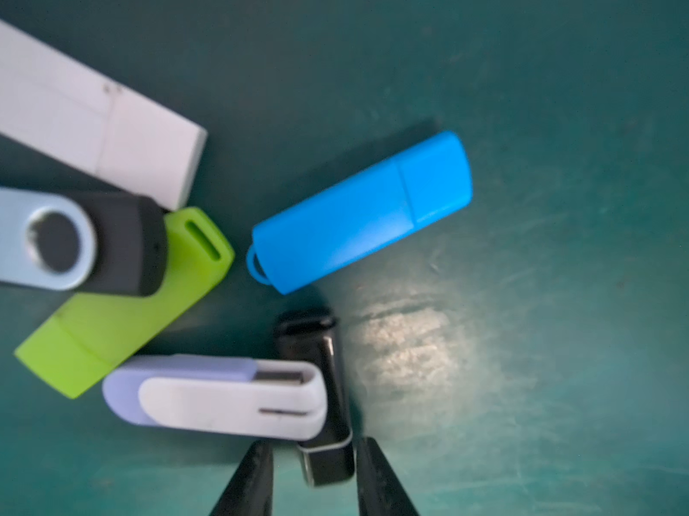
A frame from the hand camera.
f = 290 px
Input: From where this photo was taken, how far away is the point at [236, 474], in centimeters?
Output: The z-distance from the camera to the point at [236, 474] is 7 centimeters.
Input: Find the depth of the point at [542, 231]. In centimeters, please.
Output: In this image, the depth of the point at [542, 231] is roughly 9 centimeters.
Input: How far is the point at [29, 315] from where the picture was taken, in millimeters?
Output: The point at [29, 315] has a depth from the camera of 68 millimeters.
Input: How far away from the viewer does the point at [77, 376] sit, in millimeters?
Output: From the lens, the point at [77, 376] is about 68 millimeters away.
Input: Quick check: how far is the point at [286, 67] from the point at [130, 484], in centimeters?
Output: The straight-line distance between the point at [286, 67] and the point at [130, 484] is 13 centimeters.
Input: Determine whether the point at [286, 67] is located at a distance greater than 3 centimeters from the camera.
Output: Yes
